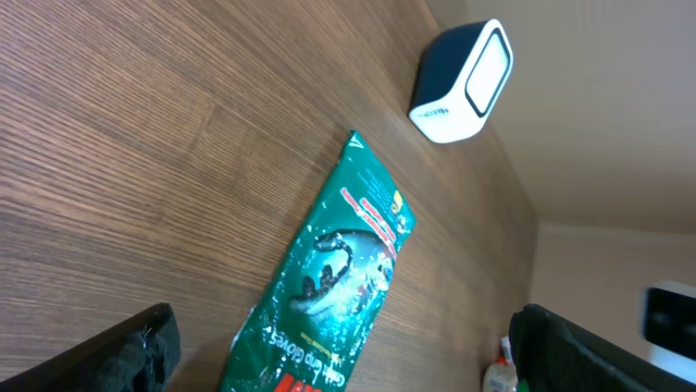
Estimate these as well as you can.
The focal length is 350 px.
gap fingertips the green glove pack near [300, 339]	19.2 cm.
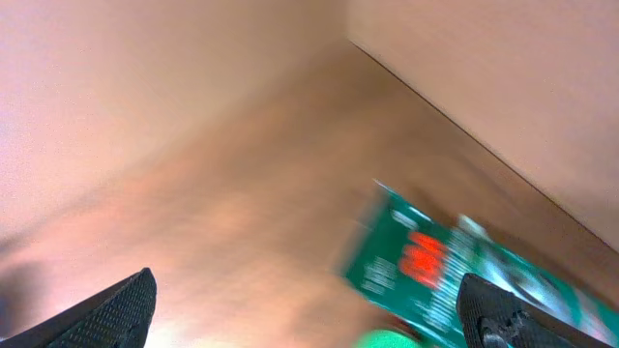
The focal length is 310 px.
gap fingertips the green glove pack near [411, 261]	30.3 cm.
